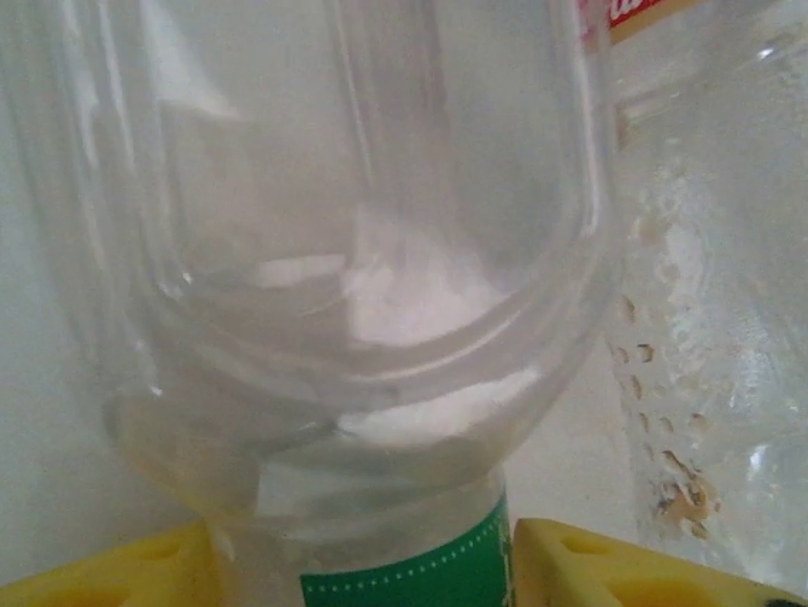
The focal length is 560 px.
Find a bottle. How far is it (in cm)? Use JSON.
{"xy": [327, 231], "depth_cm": 10.0}
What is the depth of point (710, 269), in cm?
12.7
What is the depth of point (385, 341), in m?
0.12
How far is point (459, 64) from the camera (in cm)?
10.9
